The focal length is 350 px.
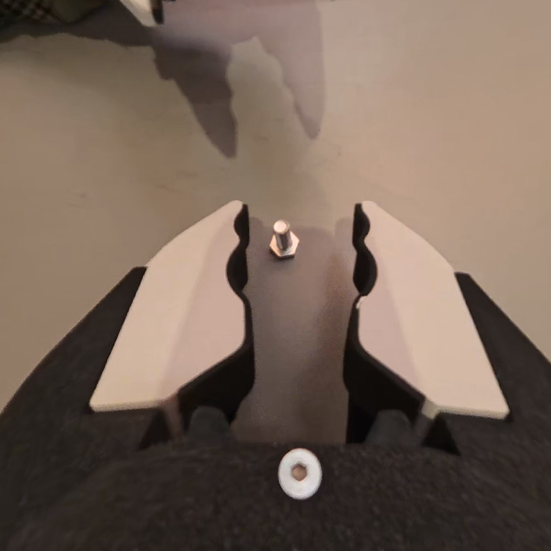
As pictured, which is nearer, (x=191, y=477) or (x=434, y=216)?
(x=191, y=477)

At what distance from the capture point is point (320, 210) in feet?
0.616

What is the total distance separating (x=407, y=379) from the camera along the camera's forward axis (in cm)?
6.7

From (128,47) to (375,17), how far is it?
17.0 centimetres

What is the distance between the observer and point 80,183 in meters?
0.208

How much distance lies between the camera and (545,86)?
7.37 inches

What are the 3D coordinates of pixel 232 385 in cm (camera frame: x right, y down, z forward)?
(-0.8, 2.1, 7.5)

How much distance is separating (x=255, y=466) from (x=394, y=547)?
0.020 metres

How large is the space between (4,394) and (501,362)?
211 mm

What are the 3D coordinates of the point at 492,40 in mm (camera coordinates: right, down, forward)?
(141, -153, 198)

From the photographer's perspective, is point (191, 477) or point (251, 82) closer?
point (191, 477)

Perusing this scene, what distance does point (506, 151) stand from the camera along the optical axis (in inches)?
7.17

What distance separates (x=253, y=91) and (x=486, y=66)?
147 millimetres

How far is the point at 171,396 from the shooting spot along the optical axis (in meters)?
0.067

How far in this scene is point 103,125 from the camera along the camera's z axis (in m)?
0.215

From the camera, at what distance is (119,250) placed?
19.6 centimetres

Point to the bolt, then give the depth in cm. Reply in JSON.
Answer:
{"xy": [281, 240], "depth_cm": 17.3}
